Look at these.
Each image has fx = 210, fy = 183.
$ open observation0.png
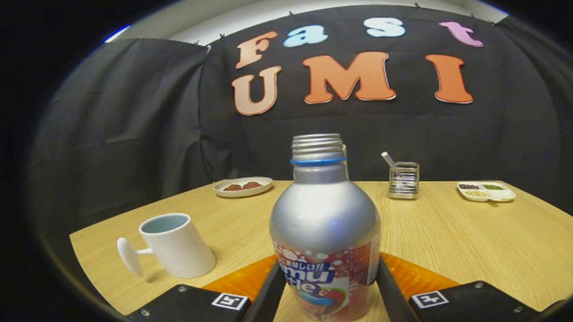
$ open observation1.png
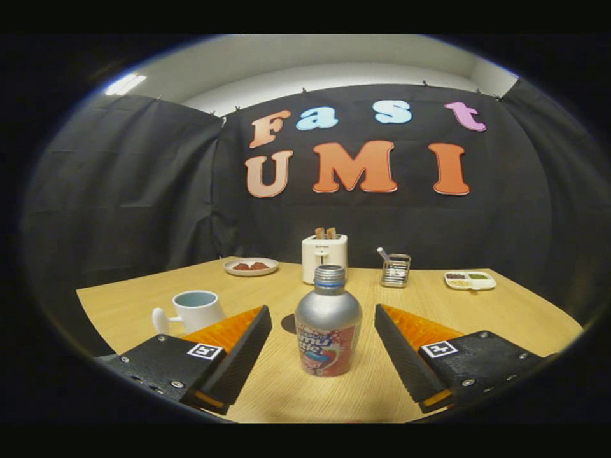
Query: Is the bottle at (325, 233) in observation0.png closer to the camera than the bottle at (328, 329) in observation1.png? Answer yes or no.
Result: Yes
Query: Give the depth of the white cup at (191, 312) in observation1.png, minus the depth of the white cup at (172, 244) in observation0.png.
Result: 6.4 centimetres
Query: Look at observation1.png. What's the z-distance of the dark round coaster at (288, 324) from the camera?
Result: ~37.7 centimetres
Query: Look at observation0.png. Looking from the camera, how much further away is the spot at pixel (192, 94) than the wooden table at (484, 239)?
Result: ~84.5 centimetres
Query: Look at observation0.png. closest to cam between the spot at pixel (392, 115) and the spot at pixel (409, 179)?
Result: The spot at pixel (409, 179)
